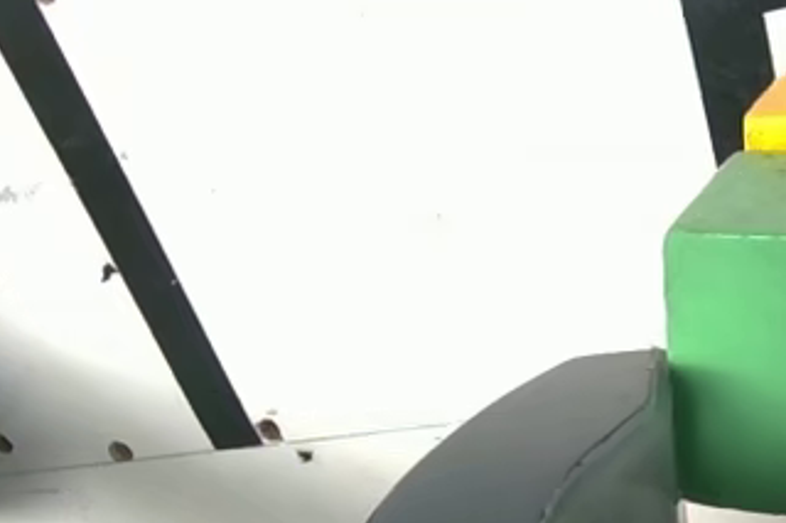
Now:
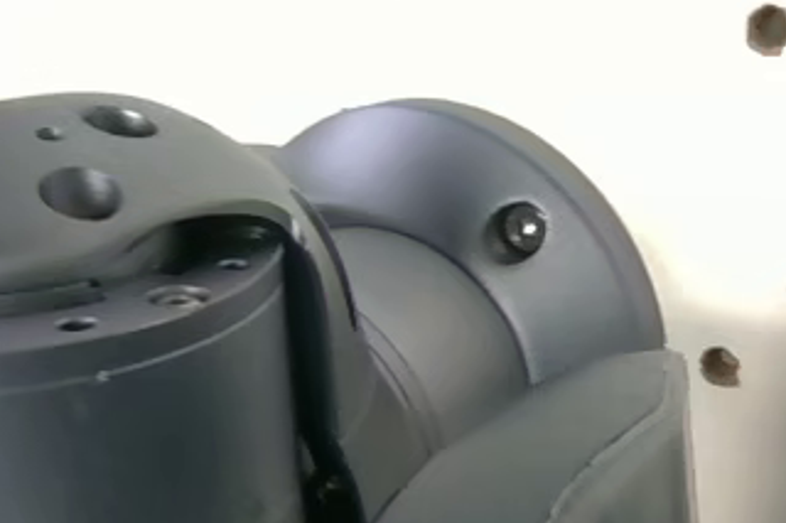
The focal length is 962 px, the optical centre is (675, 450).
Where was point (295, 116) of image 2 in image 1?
out of view
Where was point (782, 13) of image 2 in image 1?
out of view
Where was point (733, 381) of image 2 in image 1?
out of view
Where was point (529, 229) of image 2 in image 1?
out of view
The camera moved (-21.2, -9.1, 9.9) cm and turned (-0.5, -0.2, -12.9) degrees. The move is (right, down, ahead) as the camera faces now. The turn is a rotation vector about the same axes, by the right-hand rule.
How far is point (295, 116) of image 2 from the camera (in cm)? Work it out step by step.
In image 1: out of view, so can't triangulate
Depth ≈ 21.3 cm
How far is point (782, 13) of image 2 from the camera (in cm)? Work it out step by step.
In image 1: out of view, so can't triangulate
Depth ≈ 16.9 cm
